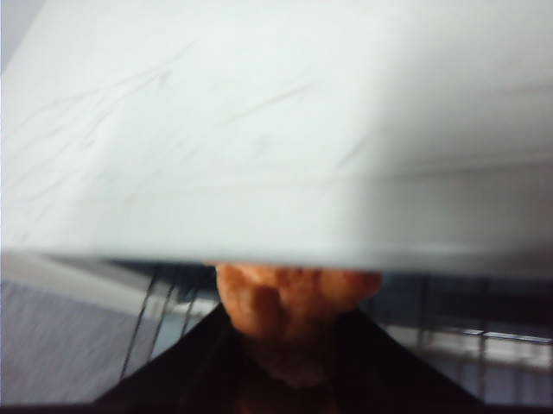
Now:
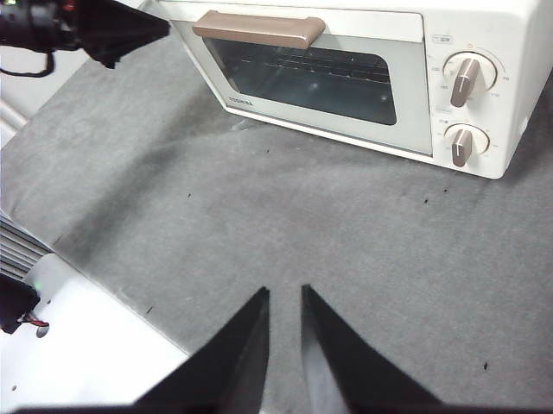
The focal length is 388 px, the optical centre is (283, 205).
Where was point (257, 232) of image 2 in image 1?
out of view
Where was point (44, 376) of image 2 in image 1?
out of view
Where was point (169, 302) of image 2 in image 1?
out of view
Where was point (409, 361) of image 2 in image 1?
out of view
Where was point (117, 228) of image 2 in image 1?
out of view
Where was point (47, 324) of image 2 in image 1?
out of view
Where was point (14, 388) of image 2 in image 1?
out of view
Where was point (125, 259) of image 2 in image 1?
out of view
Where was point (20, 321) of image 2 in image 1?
out of view
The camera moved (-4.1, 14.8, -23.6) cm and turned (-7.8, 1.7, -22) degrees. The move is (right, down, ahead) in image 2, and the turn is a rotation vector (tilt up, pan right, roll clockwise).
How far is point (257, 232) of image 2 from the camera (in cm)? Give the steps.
Same point in image 1: out of view, so can't triangulate
Estimated depth: about 46.1 cm
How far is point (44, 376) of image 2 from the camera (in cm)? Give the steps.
Same point in image 1: out of view, so can't triangulate
Estimated depth: about 45.5 cm
